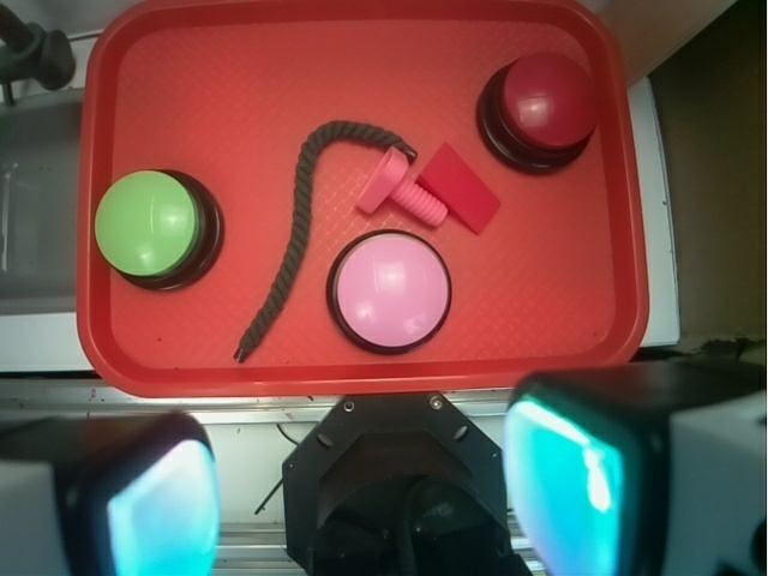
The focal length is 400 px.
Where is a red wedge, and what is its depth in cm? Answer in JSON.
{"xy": [462, 186], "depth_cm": 27.8}
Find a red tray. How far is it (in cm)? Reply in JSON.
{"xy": [239, 72], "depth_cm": 29.5}
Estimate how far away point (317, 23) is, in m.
0.299
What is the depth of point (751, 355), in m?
0.241
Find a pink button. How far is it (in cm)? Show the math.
Pixel: (391, 291)
Opposite edges: (355, 240), (424, 343)
Apparent span = √((424 − 355)² + (343 − 240)²) = 124 px
Physical span ≈ 8.0 cm
Depth = focal length × physical span / apparent span = 400 × 8.0 / 124 = 25.8 cm
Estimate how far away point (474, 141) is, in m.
0.295
